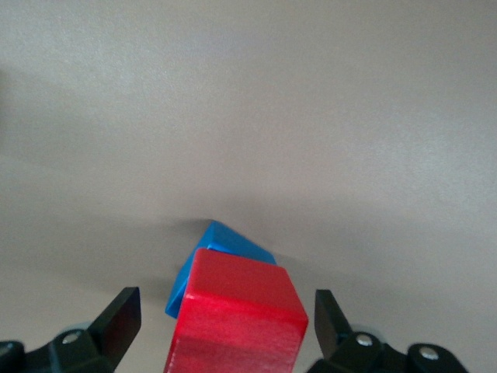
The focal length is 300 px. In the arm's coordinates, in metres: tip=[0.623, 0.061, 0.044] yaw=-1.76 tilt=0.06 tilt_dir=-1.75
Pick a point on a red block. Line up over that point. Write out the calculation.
Red block: pixel (242, 318)
Going straight down, the gripper lands at: (230, 297)
Gap right in the picture ≈ 0.004 m
Gap up in the picture ≈ 0.014 m, after correcting for the viewing angle (in raw pixels, the point is below the landing spot)
Picture right, in the arm's axes = (cos(yaw), sin(yaw)) = (cos(-1.76), sin(-1.76)) = (-0.188, -0.982)
Picture up, in the arm's axes = (-sin(yaw), cos(yaw)) = (0.982, -0.188)
Move = gap right × picture right + gap up × picture up = 0.004 × (-0.188, -0.982) + 0.014 × (0.982, -0.188) = (0.013, -0.007) m
Goal = tip + move = (0.623, 0.061) + (0.013, -0.007) = (0.636, 0.054) m
Length of the move = √(0.013² + (-0.007)²) = 0.015 m
Lined up before the move (within 0.02 m)? 0.015 < 0.02, so yes
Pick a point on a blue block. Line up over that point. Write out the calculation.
Blue block: pixel (220, 238)
Going straight down, the gripper lands at: (230, 297)
Gap right in the picture ≈ -0.006 m
Gap up in the picture ≈ 0.029 m
Picture right, in the arm's axes = (cos(yaw), sin(yaw)) = (cos(-1.76), sin(-1.76)) = (-0.188, -0.982)
Picture up, in the arm's axes = (-sin(yaw), cos(yaw)) = (0.982, -0.188)
Move = gap right × picture right + gap up × picture up = -0.006 × (-0.188, -0.982) + 0.029 × (0.982, -0.188) = (0.030, 0.000) m
Goal = tip + move = (0.623, 0.061) + (0.030, 0.000) = (0.653, 0.061) m
Length of the move = √(0.030² + 0.000²) = 0.030 m
Lined up before the move (within 0.02 m)? 0.030 ≥ 0.02, so no
